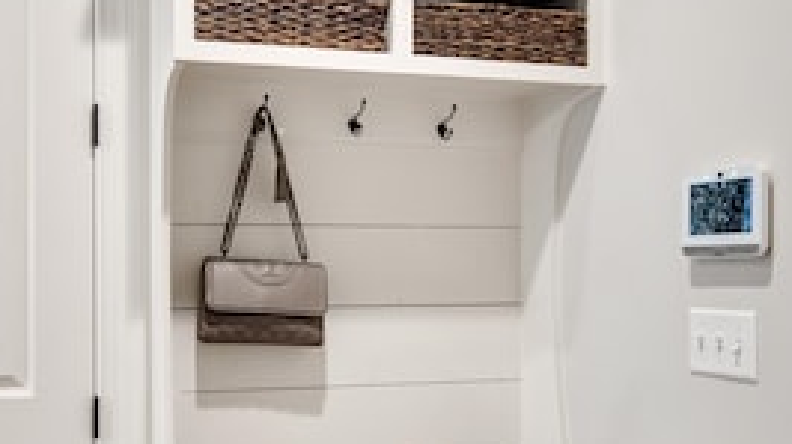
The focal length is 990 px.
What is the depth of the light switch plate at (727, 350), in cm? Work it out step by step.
Endpoints: (723, 309), (723, 379)
True span ≈ 11.7 cm
Span in the image = 379 - 309 = 70 px
Distance = focal length * true span / span in the image = 990 * 11.7 / 70 = 165.5 cm
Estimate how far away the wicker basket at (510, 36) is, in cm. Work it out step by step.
Endpoints: (413, 26), (587, 38)
True span ≈ 34.1 cm
Span in the image = sqrt((587 - 413)^2 + (38 - 26)^2) = 174 px
Distance = focal length * true span / span in the image = 990 * 34.1 / 174 = 194.0 cm
